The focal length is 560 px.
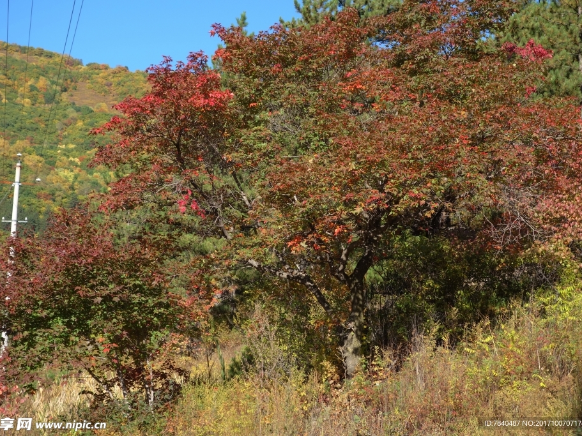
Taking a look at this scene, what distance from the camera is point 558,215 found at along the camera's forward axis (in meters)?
7.91

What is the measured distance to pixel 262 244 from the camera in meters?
7.91

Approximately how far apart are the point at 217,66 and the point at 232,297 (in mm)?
5549

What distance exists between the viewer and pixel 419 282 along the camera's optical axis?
10.2 m

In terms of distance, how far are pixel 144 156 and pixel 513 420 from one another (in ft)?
21.5

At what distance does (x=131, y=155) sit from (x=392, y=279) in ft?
17.0

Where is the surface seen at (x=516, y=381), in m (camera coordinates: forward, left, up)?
(6.00, -2.42, -1.75)

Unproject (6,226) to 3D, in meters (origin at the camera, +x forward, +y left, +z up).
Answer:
(44.45, 22.36, -0.70)

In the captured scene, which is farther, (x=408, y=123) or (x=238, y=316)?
(x=238, y=316)

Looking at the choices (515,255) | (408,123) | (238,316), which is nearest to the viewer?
(408,123)

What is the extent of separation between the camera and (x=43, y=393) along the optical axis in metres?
7.92

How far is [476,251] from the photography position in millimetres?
9989

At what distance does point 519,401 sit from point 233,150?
5.54 metres

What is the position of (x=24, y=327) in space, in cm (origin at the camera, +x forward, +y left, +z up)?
(659, 310, -127)

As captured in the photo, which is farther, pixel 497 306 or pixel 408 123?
pixel 497 306

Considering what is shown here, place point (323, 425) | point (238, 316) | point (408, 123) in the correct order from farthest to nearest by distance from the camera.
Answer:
point (238, 316) > point (408, 123) > point (323, 425)

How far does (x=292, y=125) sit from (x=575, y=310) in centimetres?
483

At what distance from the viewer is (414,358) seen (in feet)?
23.9

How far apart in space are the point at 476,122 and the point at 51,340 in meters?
5.96

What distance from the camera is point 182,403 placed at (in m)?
7.04

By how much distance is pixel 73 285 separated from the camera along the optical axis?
671 centimetres

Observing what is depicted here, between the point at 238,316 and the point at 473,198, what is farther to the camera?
the point at 238,316

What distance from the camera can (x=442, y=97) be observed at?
8.70 meters
